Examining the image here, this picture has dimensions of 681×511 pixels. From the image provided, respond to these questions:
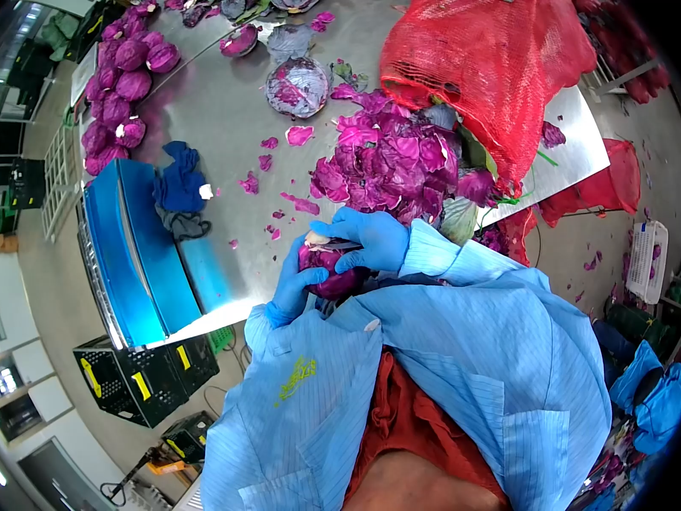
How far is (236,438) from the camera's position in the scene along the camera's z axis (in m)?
0.195

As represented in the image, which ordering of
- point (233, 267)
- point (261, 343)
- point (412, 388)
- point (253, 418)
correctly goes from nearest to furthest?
point (412, 388), point (253, 418), point (261, 343), point (233, 267)

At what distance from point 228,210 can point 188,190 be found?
0.128m

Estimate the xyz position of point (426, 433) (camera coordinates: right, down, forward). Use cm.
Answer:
(6.8, 13.2, 15.6)

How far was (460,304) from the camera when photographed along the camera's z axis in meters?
0.266

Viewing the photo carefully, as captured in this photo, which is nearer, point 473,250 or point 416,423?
point 416,423

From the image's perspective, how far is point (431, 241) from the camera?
33.4 centimetres

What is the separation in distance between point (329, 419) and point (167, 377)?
111.7cm

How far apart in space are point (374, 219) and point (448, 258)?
0.373 feet

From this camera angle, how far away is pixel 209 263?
0.617 metres

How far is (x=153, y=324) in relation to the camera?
1.566ft

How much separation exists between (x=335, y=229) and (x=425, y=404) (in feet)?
0.821

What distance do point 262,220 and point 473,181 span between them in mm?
472

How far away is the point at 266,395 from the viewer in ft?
0.876

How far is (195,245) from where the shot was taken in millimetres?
615

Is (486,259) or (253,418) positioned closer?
(253,418)

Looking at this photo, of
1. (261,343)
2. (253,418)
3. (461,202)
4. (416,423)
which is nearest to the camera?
(416,423)

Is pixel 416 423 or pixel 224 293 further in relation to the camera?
pixel 224 293

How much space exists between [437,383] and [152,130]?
3.069ft

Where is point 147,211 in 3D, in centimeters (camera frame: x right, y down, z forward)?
(-52.8, -12.4, 57.1)

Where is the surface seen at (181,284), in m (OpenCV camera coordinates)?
(-0.424, 0.079, 0.606)

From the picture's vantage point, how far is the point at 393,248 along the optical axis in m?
0.333

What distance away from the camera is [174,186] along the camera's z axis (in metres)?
0.565
